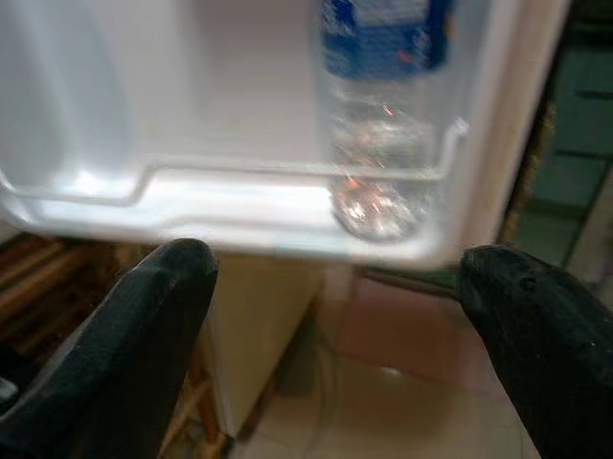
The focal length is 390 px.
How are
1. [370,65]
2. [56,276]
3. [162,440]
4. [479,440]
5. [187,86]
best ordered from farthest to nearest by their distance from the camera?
1. [479,440]
2. [56,276]
3. [187,86]
4. [370,65]
5. [162,440]

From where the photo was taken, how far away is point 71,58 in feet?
0.867

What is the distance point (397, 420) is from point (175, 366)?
35.64 inches

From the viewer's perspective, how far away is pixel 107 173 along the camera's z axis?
11.39 inches

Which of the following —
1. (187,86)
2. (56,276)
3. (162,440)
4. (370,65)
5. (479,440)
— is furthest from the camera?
(479,440)

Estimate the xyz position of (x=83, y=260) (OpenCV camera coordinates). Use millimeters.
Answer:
(-218, 35, 374)

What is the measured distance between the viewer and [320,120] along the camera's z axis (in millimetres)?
250

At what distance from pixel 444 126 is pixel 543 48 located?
0.054m

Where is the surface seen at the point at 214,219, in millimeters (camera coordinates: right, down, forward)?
(-60, -3, 247)

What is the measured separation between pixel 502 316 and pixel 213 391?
675 mm

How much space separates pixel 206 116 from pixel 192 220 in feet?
0.242

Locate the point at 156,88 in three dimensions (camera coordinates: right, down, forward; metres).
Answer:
(-0.103, -0.093, 0.263)

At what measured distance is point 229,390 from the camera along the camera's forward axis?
683mm

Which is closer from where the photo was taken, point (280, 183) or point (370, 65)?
point (370, 65)

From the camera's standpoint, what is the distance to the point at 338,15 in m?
0.174

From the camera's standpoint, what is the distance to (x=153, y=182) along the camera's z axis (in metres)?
0.276

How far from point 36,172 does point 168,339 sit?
271 mm

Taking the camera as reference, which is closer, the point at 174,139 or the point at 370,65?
the point at 370,65

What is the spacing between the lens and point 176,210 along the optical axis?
0.255 metres

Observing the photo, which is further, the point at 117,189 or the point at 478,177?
the point at 117,189

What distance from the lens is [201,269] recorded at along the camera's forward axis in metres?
0.088

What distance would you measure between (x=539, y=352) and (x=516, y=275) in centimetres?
1.5

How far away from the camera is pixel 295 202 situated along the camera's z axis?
0.253 metres
